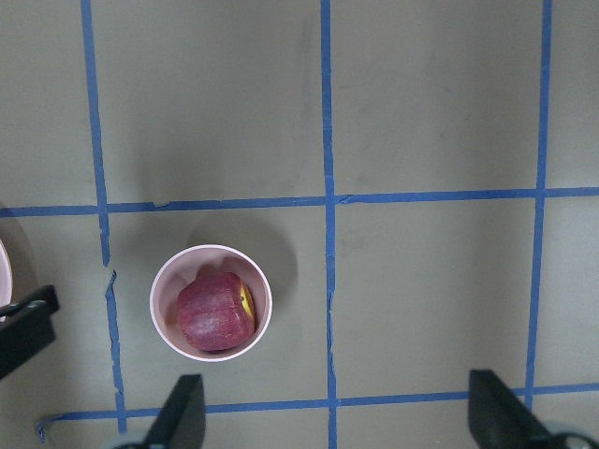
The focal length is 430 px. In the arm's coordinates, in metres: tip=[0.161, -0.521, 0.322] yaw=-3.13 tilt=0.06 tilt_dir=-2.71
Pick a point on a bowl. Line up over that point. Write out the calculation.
Bowl: pixel (204, 259)
Going straight down, the gripper lands at: (299, 255)
Error right in the image ≈ -0.102 m
Error up in the image ≈ 0.001 m
Image right, in the arm's axes = (cos(yaw), sin(yaw)) = (cos(-3.13), sin(-3.13)) = (-1.000, -0.012)
Image up, in the arm's axes = (-sin(yaw), cos(yaw)) = (0.012, -1.000)
Move = error right × image right + error up × image up = -0.102 × (-1.000, -0.012) + 0.001 × (0.012, -1.000) = (0.102, 0.000) m
Goal = tip + move = (0.161, -0.521) + (0.102, 0.000) = (0.263, -0.521) m
Distance to move = √(0.102² + 0.000²) = 0.102 m
Lined up to begin with (within 0.02 m)? 0.102 ≥ 0.02, so no
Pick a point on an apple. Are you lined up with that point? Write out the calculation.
Apple: pixel (215, 306)
Going straight down, the gripper lands at: (299, 255)
Error right in the image ≈ -0.084 m
Error up in the image ≈ -0.038 m
Image right, in the arm's axes = (cos(yaw), sin(yaw)) = (cos(-3.13), sin(-3.13)) = (-1.000, -0.012)
Image up, in the arm's axes = (-sin(yaw), cos(yaw)) = (0.012, -1.000)
Move = error right × image right + error up × image up = -0.084 × (-1.000, -0.012) + (-0.038) × (0.012, -1.000) = (0.084, 0.039) m
Goal = tip + move = (0.161, -0.521) + (0.084, 0.039) = (0.245, -0.482) m
Distance to move = √(0.084² + 0.039²) = 0.093 m
Lined up (within 0.02 m)? 0.093 ≥ 0.02, so no
